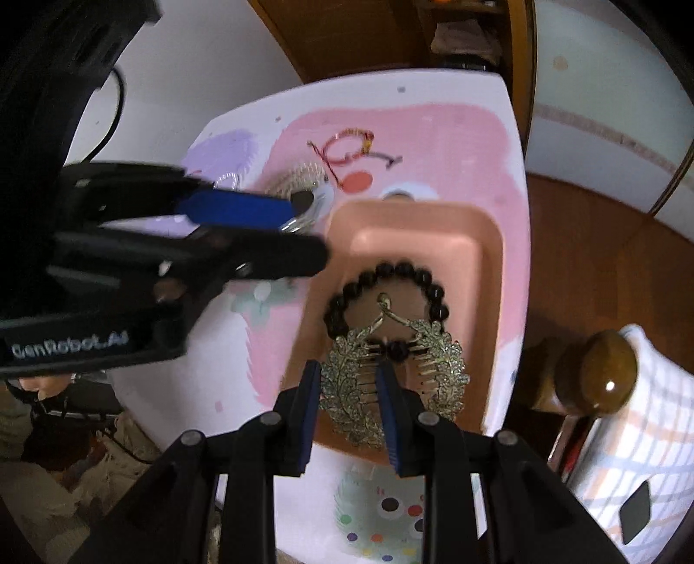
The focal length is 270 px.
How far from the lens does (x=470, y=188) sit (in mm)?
215

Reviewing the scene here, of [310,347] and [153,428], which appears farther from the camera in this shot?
[153,428]

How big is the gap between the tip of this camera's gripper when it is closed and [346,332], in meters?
0.050

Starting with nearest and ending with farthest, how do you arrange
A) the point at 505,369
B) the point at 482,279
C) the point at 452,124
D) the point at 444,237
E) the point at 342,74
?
the point at 505,369 → the point at 482,279 → the point at 444,237 → the point at 452,124 → the point at 342,74

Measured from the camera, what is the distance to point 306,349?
0.185 metres

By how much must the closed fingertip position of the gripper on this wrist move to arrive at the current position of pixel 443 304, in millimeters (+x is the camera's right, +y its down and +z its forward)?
(66, -33, 50)

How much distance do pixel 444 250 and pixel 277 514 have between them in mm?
282

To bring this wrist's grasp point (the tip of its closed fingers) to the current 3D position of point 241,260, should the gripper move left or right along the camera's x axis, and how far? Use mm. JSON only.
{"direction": "left", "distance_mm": 34}

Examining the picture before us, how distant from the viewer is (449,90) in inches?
10.56

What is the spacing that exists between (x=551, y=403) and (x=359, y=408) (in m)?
0.347

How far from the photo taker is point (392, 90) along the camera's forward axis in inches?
11.89

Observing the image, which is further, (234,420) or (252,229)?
(234,420)

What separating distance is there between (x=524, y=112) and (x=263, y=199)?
99.1 cm

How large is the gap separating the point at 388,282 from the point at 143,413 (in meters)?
0.389

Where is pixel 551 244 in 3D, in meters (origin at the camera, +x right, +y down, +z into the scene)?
(0.759, -0.201, 0.760)

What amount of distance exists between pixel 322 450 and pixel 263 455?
15.2cm

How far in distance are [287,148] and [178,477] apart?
1.258 feet

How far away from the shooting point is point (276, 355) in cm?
23.1

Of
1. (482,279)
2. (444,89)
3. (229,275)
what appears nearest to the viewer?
(229,275)

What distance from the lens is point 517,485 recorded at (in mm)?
44

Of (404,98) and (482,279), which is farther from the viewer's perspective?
(404,98)

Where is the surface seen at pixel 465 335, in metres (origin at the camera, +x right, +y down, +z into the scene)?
(0.086, 0.027, 0.180)

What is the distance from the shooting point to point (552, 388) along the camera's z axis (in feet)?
0.932

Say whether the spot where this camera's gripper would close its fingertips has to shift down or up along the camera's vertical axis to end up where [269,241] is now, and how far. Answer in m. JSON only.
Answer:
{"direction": "up", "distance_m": 0.056}

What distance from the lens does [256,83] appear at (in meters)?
1.048

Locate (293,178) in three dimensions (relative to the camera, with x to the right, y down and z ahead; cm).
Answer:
(-6.6, -14.8, 29.7)

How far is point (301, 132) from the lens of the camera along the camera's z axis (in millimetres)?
331
